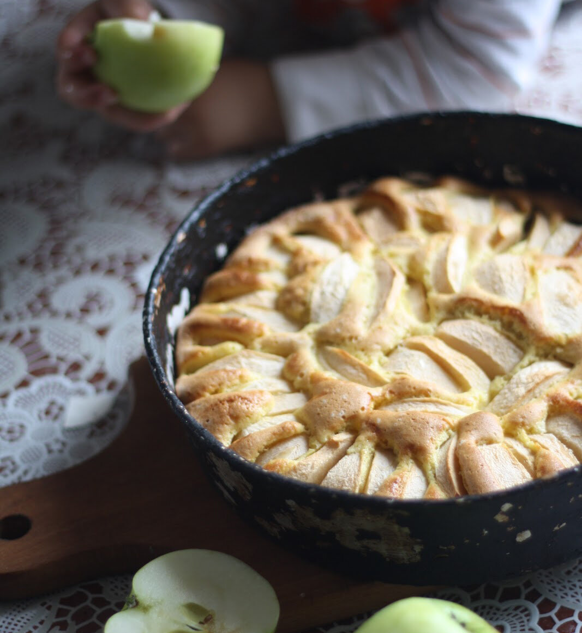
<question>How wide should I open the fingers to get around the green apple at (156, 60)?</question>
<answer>6.5 cm</answer>
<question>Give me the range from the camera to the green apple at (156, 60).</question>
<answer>58.7 cm</answer>
